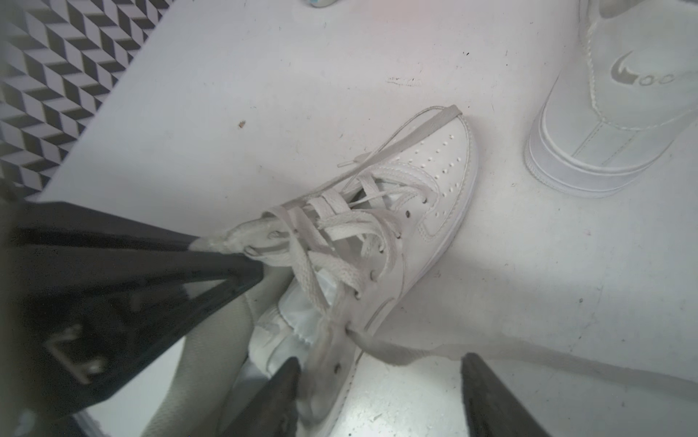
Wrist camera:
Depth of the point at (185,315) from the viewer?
Close to 0.114 meters.
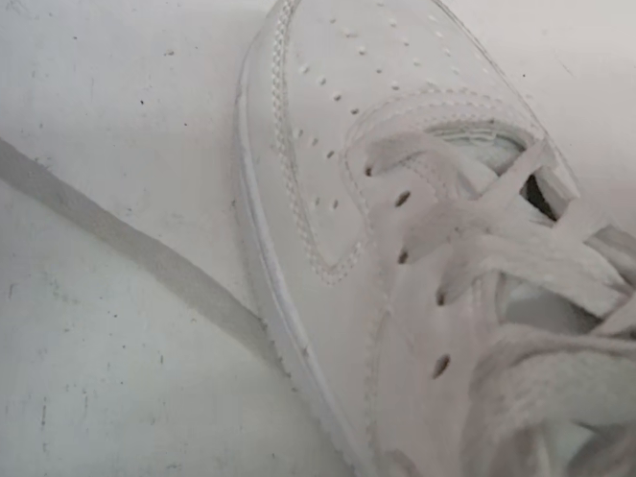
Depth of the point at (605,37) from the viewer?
Close to 0.281 meters.
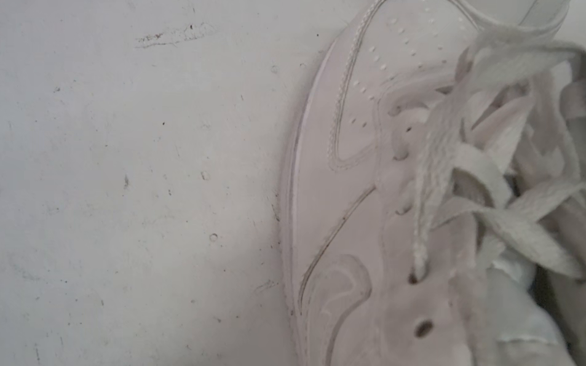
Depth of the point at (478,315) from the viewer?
Close to 0.072 meters.
